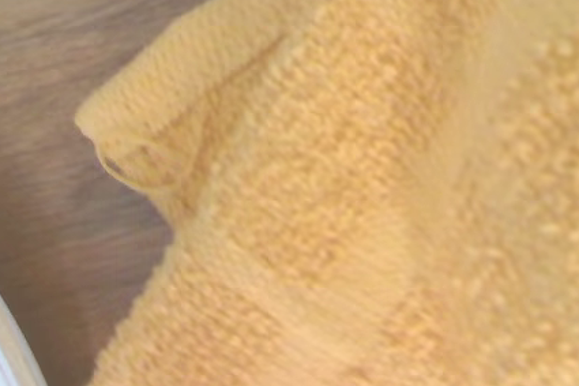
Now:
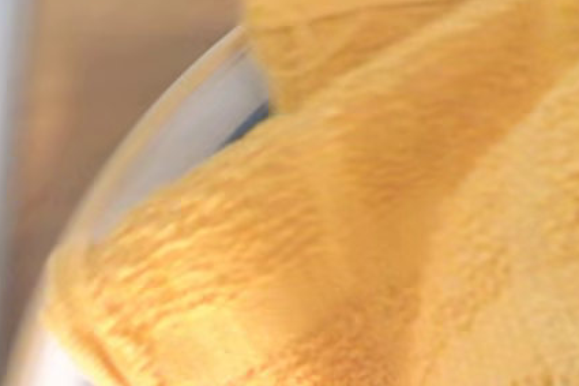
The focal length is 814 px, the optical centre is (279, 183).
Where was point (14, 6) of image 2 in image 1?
out of view
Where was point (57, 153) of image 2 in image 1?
out of view
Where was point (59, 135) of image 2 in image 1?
out of view
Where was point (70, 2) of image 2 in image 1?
out of view
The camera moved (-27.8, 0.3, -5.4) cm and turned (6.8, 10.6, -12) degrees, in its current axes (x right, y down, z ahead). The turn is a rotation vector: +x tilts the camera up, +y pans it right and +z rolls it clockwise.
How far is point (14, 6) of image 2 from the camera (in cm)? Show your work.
Same point in image 1: out of view, so can't triangulate
Depth ≈ 21.4 cm
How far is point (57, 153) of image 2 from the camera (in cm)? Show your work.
Same point in image 1: out of view, so can't triangulate
Depth ≈ 21.1 cm
